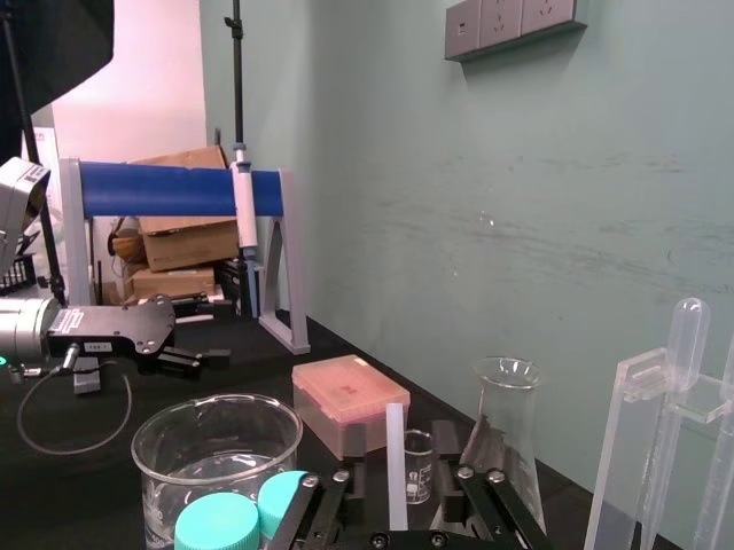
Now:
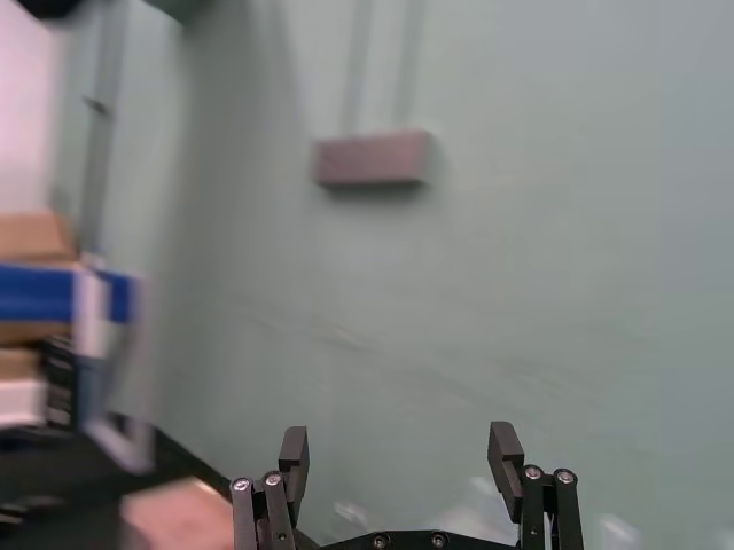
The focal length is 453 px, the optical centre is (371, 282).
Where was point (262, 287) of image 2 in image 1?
[400, 185]
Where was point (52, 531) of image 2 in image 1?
[236, 391]
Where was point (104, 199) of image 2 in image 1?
[250, 127]
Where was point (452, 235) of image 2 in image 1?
[622, 85]
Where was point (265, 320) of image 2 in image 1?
[406, 219]
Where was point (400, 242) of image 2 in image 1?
[554, 108]
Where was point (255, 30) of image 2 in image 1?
out of view
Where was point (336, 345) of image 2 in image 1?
[482, 236]
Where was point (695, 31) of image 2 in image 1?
out of view
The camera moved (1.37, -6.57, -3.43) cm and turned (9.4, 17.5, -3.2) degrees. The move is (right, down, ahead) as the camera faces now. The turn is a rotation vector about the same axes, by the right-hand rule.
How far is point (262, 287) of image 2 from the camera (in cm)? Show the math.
In image 1: (400, 185)
Lens distortion: small
Corrected for the turn = (400, 185) rotated by (-9.4, -17.5, 3.2) degrees = (263, 258)
Shift in y = 258 − 287 = -29 px
Pixels from centre = 258 − 282 = -24 px
Depth = (focal length × move down − pixels from centre × move ahead) ÷ shift = (453 × (-6.57) − (-24) × (-3.43)) ÷ (-29) = (-2976.21 − 82.32) ÷ (-29) = -3058.53 ÷ (-29) = 105.5 cm
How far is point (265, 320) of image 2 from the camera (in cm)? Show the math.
In image 1: (406, 219)
Lens distortion: small
Corrected for the turn = (406, 219) rotated by (-9.4, -17.5, 3.2) degrees = (267, 292)
Shift in y = 292 − 320 = -28 px
Pixels from centre = 292 − 282 = 10 px
Depth = (focal length × move down − pixels from centre × move ahead) ÷ shift = (453 × (-6.57) − 10 × (-3.43)) ÷ (-28) = (-2976.21 − (-34.3)) ÷ (-28) = -2941.91 ÷ (-28) = 105.1 cm
